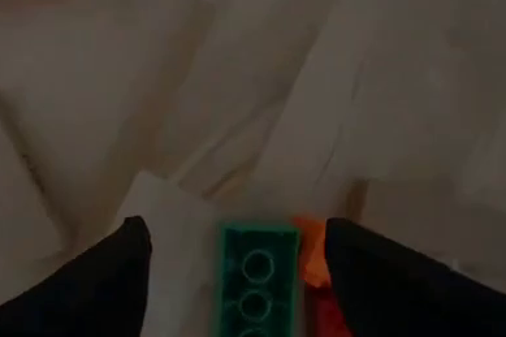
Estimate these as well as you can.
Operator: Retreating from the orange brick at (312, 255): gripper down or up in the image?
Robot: up
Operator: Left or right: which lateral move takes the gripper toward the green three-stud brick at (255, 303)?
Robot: right
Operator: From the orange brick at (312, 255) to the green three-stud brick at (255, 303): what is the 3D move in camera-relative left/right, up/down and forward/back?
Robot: left 2.1 centimetres, down 2.2 centimetres, forward 0.9 centimetres
